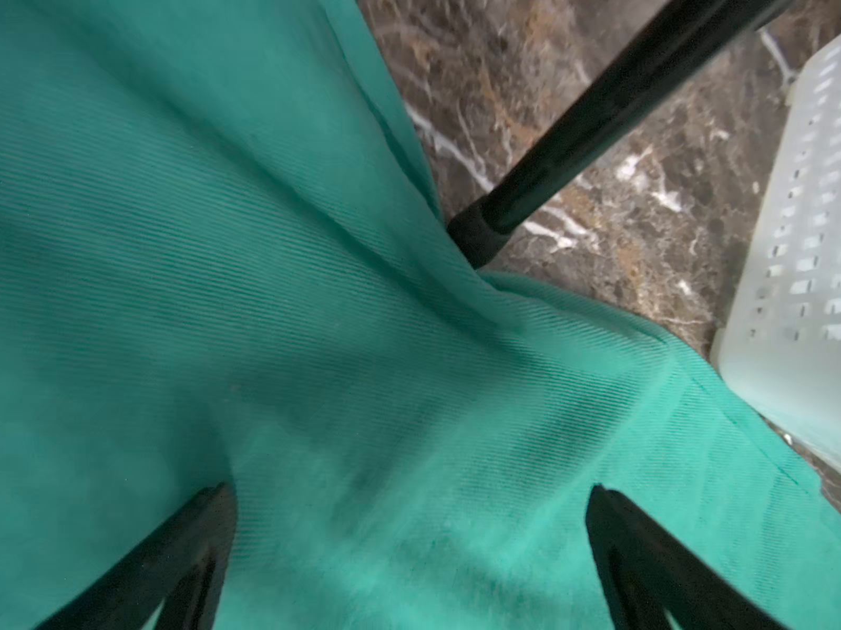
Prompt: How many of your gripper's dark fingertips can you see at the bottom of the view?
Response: Two dark fingertips are visible.

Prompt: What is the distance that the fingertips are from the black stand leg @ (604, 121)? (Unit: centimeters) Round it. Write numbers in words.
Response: ten centimetres

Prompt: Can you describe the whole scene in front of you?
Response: A teal ribbed cloth is spread over most of the view, with some soft folds in it. Behind it is a brown marbled surface with white veins, where a black rod with a dark end cap meets the cloth's edge. Part of a white perforated plastic container is at the right.

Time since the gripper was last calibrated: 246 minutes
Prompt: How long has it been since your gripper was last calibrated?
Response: 246 minutes

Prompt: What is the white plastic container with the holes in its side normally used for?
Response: It is normally used for holding and storing small items.

